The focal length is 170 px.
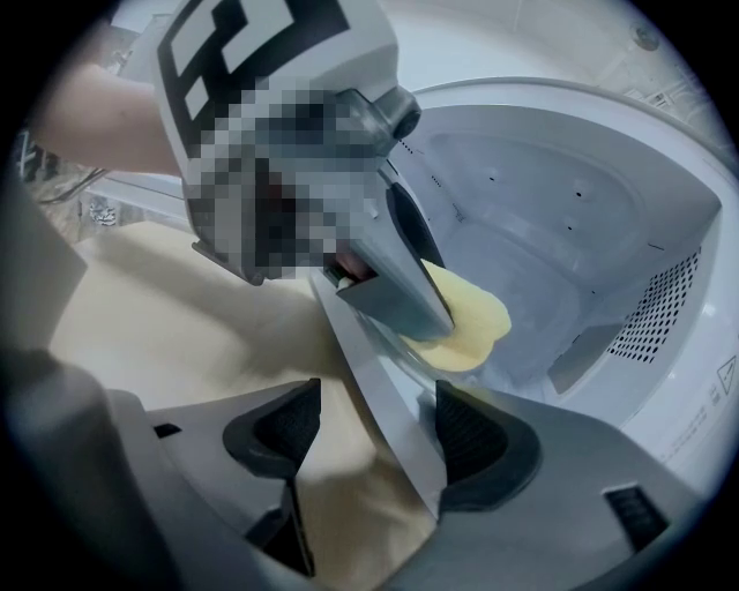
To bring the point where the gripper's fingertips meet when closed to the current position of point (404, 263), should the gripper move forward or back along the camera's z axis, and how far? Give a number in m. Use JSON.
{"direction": "back", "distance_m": 0.026}

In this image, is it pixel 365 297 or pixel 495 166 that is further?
pixel 495 166

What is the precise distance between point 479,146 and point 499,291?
9.19 inches

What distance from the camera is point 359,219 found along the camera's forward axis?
0.06m

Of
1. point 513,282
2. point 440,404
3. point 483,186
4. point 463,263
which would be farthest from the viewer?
point 463,263

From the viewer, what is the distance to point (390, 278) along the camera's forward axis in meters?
0.08

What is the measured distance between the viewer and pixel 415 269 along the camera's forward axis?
0.09 metres

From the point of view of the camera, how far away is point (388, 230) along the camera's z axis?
0.08 metres

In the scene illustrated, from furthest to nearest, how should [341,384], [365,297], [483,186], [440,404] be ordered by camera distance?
[483,186] → [341,384] → [365,297] → [440,404]

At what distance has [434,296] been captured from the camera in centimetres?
10.0

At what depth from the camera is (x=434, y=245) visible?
12.9cm

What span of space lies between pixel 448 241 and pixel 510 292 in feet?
0.53

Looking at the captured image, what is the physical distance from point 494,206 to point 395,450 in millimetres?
325

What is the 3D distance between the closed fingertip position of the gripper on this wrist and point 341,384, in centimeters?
3.2

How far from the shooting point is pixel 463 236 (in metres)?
0.33

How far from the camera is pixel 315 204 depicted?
49 millimetres

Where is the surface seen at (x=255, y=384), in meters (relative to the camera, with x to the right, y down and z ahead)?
(-0.076, 0.059, 0.094)

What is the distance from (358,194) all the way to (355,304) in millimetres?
56

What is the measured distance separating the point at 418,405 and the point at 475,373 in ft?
0.37

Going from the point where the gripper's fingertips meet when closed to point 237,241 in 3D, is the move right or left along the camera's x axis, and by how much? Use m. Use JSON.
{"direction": "left", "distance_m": 0.047}

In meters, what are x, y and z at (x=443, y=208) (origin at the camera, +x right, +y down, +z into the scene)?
(0.135, -0.163, 0.294)

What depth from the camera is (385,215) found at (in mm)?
78

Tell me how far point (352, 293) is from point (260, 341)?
0.301 feet

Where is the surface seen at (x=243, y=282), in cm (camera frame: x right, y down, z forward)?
(-13.4, -1.3, 15.6)

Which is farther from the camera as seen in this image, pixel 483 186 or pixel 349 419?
pixel 483 186

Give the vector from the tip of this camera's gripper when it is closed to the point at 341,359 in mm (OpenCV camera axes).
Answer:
(-21, 5, 42)

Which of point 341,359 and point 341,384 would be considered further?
point 341,359
